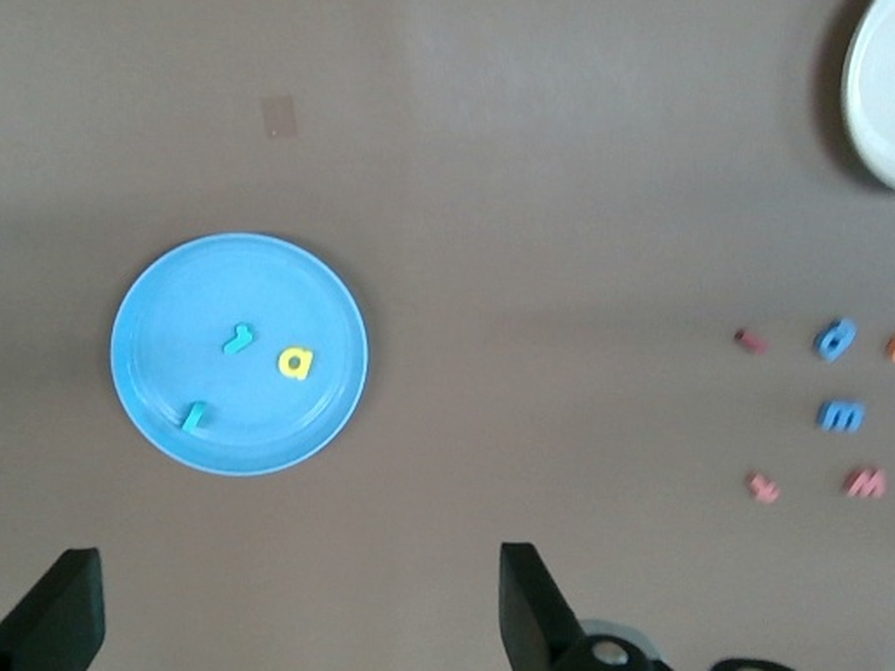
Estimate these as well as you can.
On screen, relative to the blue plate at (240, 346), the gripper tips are lower.
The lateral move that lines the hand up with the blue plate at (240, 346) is 7.6 cm left.
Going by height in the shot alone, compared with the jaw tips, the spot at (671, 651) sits lower.
